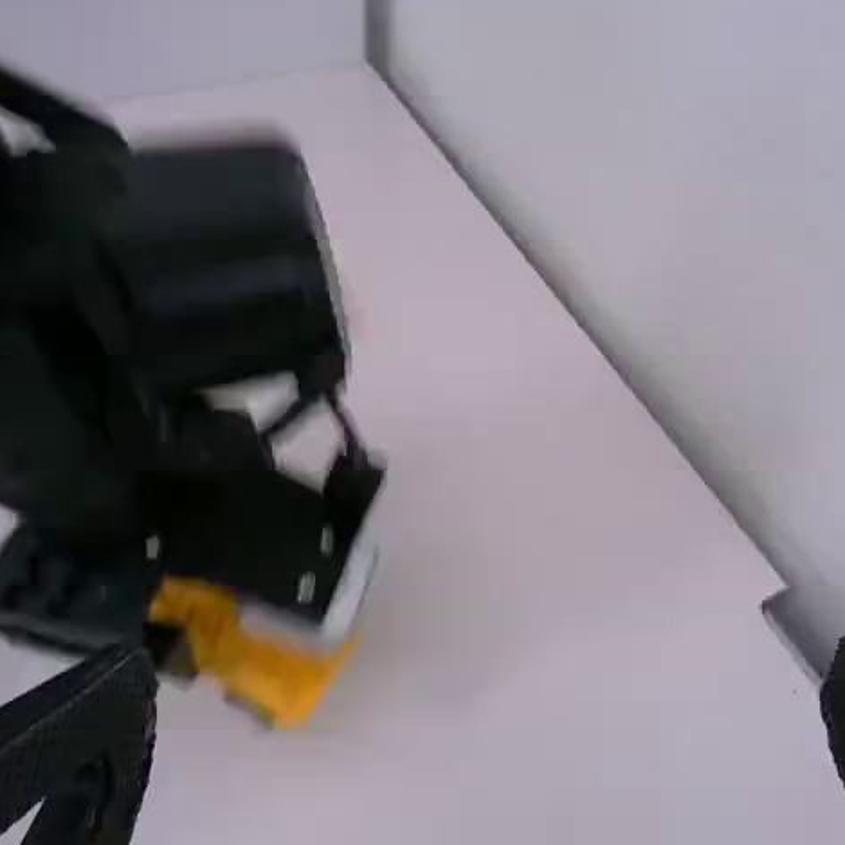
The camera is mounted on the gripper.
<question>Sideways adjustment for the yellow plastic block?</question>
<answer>3.7 inches left</answer>
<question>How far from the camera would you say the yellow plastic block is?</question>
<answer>12.1 inches</answer>
